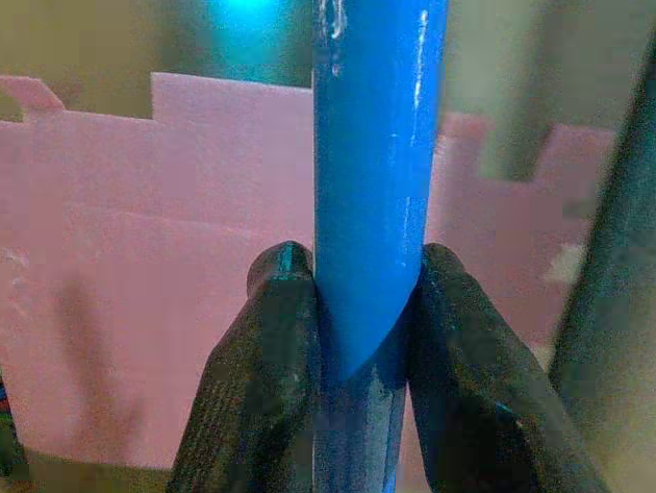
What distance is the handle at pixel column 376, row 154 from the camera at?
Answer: ~6.8 cm
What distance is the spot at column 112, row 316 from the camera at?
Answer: ~39.5 cm
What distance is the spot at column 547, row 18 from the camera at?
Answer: ~29.3 cm
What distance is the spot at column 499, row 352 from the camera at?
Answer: ~6.3 cm
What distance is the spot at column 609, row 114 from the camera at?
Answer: ~31.4 cm
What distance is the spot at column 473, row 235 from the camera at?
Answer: ~34.7 cm
